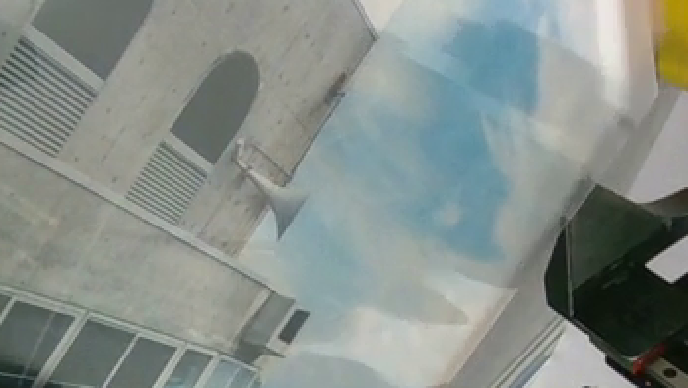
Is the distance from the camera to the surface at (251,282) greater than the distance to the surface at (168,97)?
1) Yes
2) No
1
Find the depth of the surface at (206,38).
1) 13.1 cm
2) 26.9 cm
1
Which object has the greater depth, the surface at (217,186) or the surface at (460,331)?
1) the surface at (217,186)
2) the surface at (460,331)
2
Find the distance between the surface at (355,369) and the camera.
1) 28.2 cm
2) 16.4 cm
1
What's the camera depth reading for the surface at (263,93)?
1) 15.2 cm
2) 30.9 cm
1
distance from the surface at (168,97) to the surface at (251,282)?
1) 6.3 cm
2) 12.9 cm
1
